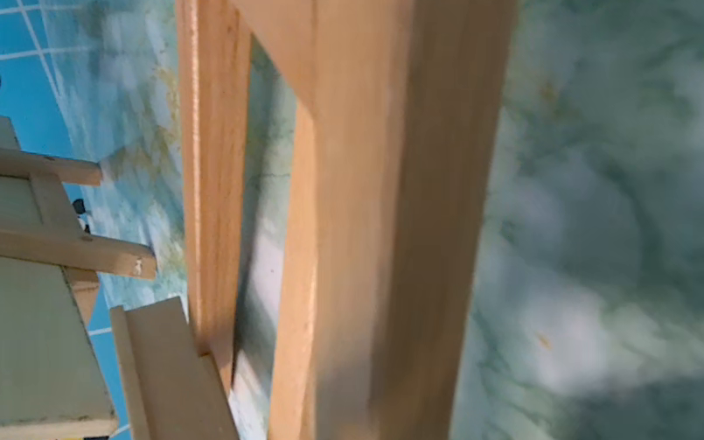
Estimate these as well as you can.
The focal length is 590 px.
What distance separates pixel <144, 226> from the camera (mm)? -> About 358 millimeters.
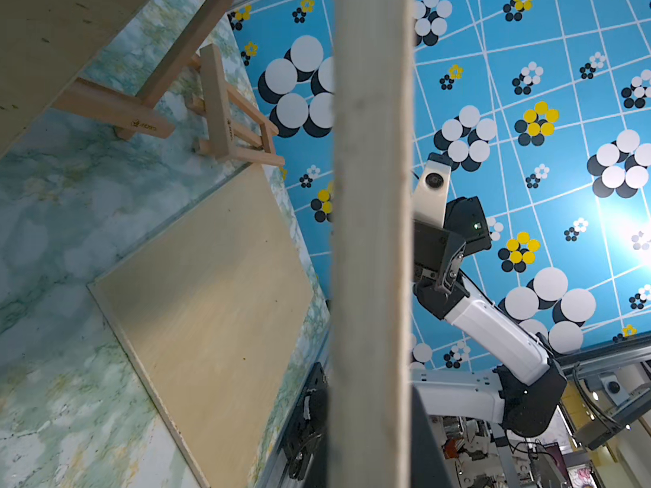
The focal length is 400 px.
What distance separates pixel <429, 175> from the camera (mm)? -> About 466 millimeters.
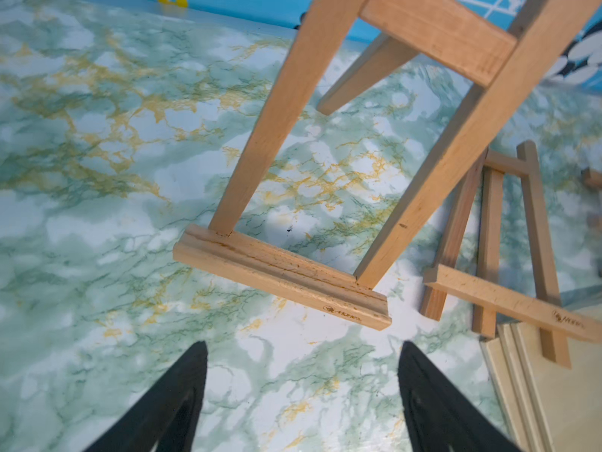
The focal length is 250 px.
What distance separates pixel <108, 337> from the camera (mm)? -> About 220 millimeters.
